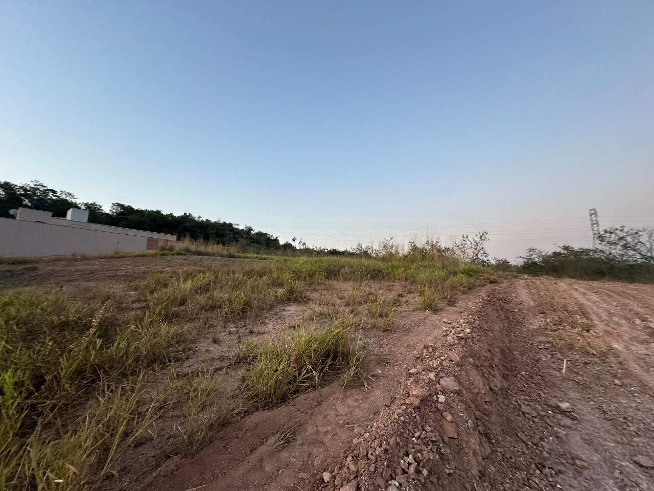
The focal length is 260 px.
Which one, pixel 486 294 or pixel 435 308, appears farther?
pixel 486 294

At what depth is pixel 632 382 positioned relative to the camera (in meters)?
2.25

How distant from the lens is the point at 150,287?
4434 mm

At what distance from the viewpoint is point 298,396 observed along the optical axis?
72.5 inches

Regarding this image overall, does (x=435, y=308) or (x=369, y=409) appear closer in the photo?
(x=369, y=409)

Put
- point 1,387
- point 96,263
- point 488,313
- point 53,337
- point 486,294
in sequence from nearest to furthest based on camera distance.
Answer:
point 1,387 < point 53,337 < point 488,313 < point 486,294 < point 96,263

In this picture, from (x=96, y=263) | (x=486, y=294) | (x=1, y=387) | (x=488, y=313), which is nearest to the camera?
(x=1, y=387)

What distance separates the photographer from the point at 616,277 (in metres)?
10.6

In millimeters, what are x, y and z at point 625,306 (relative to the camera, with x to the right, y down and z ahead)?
(4917, 997, 4301)

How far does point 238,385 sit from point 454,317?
282cm

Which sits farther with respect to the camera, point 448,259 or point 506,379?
point 448,259

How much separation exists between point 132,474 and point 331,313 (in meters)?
2.43

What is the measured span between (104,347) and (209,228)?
34.6m

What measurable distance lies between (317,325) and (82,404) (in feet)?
6.67

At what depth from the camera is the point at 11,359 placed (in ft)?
5.66

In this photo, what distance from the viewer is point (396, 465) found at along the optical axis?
124 centimetres

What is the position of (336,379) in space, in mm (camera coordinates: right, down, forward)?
(79, 1059, 2062)

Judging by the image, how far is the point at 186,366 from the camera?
86.7 inches

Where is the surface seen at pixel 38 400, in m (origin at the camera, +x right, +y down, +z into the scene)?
(-1.70, 0.91, 1.54)

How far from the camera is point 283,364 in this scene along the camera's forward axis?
1.93 metres

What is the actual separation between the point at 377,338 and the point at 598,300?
15.3 feet

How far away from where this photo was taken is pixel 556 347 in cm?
300

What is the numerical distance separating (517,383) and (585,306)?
320 cm
